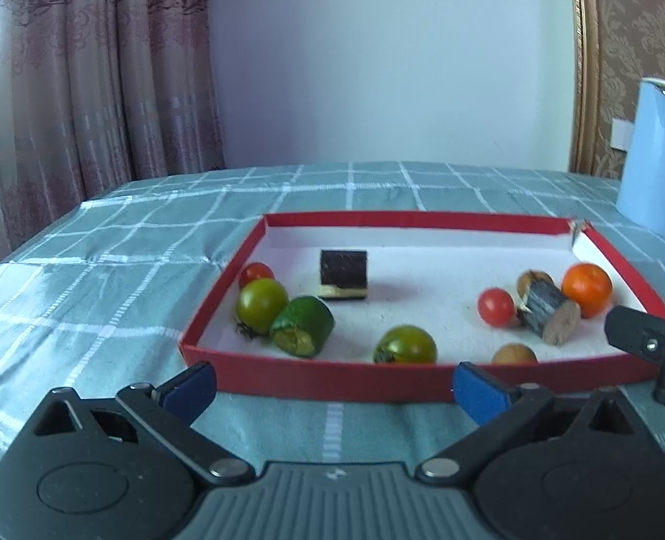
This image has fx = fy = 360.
point 389,392 depth: 17.1 centimeters
line length point 364,52 to point 454,57: 28.3 centimeters
point 454,57 z distance from camera: 91.3 centimeters
d(point 281,257, point 623,217): 50.1 centimeters
point 460,339 depth estimate: 21.8 centimeters
depth to point 364,52: 99.3 centimeters
point 109,425 depth (from camera): 7.8 centimeters
point 623,217 observed depth: 41.3 centimeters
